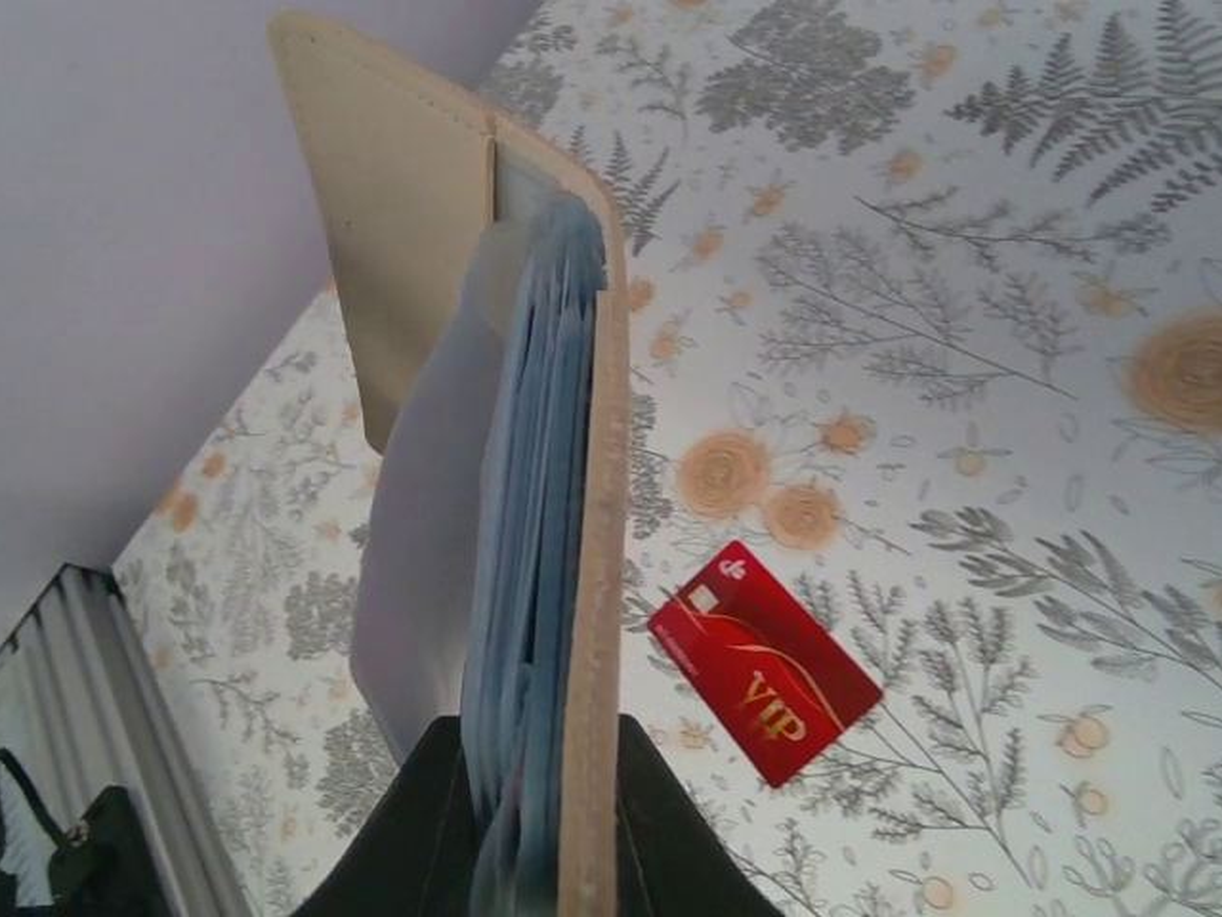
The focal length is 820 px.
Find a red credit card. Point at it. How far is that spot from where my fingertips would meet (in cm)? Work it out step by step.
Where the fingertips would meet: at (545, 757), depth ≈ 9.5 cm
Red credit card: at (770, 669), depth ≈ 31.7 cm
Ahead = object depth − fingertip depth = 31.7 − 9.5 = 22.2 cm
Right of the fingertips ≈ 9.2 cm
Down from the fingertips ≈ 4.5 cm
Straight-line distance = √(ahead² + right² + down²) = √(22.2² + 9.2² + 4.5²) = 24.4 cm
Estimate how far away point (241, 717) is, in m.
0.469
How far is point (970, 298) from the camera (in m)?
0.328
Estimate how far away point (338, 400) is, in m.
0.530
